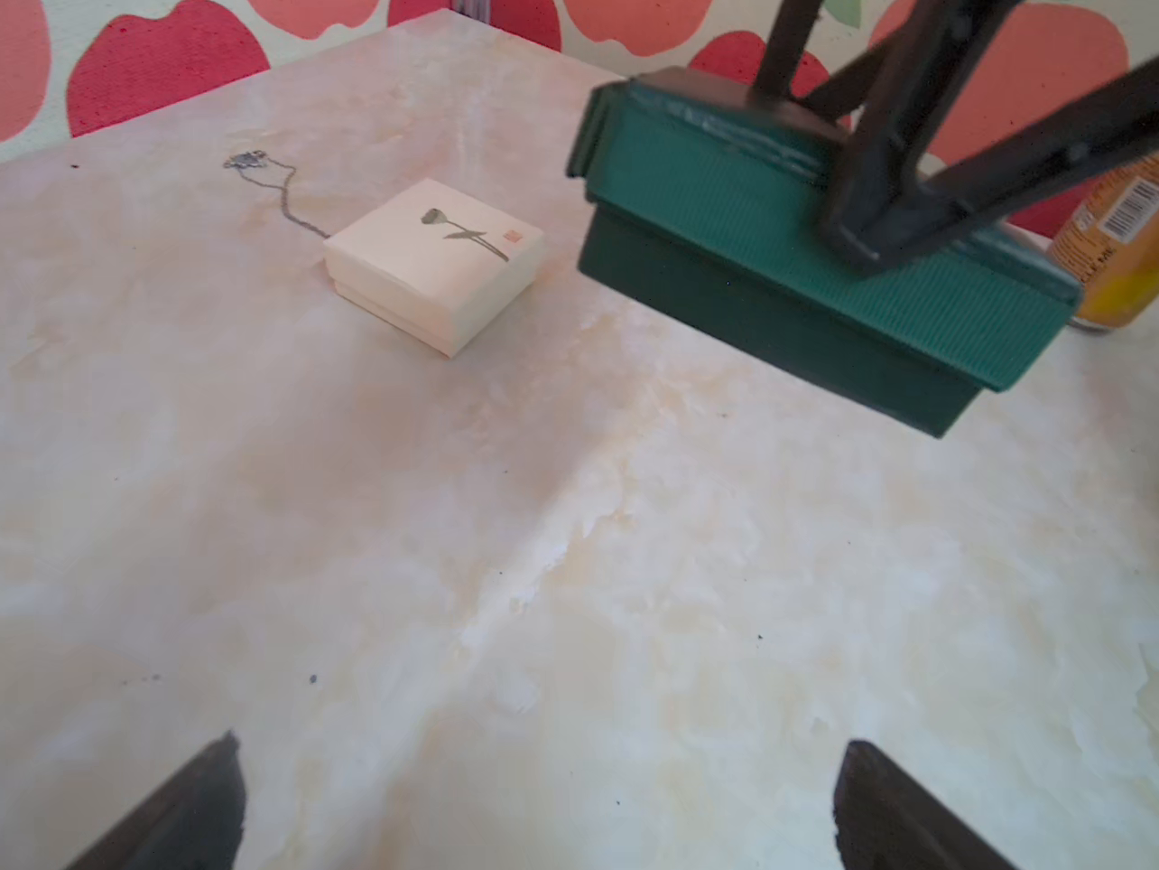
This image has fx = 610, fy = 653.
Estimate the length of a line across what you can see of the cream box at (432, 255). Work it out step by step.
Physical size ~ 9.1 cm
Opposite edges: (393, 325), (467, 194)
Size in pixels = sqrt((467 - 393)**2 + (325 - 194)**2) = 150 px
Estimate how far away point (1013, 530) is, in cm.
29.3
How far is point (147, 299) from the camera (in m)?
0.338
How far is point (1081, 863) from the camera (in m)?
0.207
